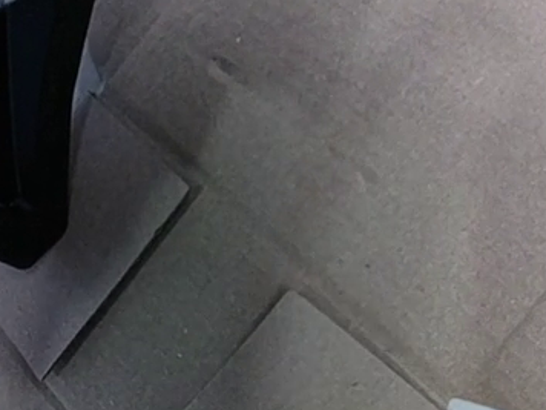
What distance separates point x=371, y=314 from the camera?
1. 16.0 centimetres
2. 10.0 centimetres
2
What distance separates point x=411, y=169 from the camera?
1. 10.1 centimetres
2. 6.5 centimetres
1
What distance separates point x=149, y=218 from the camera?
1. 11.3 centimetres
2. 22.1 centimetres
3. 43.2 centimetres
1
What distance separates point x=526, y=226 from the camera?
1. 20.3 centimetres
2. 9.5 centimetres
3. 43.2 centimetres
2
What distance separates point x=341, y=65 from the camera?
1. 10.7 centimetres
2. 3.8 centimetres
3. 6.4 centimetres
1
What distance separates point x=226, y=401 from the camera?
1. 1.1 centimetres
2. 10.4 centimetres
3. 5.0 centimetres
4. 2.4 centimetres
2
